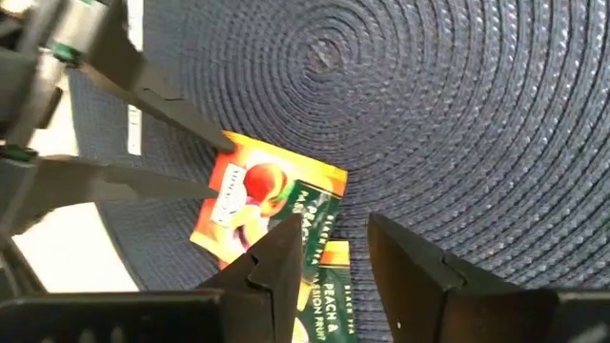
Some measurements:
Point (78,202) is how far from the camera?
0.120 metres
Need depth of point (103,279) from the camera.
0.219 metres
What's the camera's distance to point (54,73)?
0.114 metres
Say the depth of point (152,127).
0.184 metres
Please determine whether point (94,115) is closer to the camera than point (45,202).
No
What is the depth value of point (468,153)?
0.119 metres
